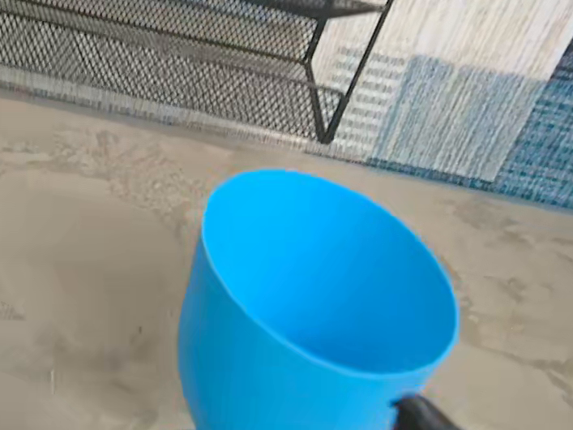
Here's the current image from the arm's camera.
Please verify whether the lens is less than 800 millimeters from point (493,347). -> Yes
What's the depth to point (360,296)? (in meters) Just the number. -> 0.225
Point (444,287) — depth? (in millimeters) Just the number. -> 202
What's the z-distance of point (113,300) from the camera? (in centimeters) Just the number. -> 35.4
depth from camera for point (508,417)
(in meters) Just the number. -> 0.410
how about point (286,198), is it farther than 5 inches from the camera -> Yes
